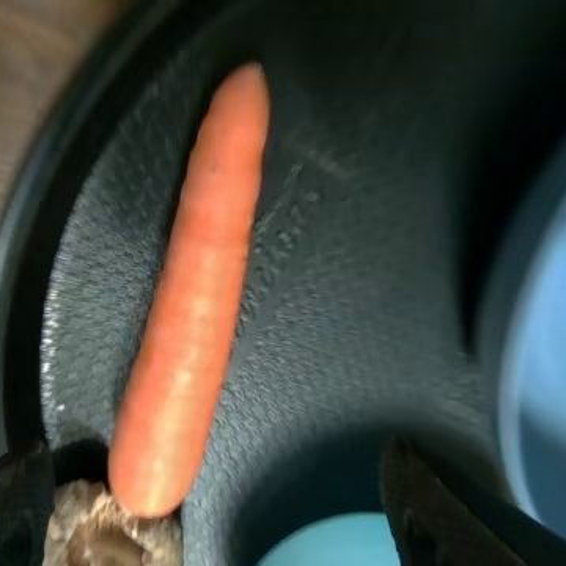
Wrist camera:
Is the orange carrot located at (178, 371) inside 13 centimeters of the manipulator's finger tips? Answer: yes
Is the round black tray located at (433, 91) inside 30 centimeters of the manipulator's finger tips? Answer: yes
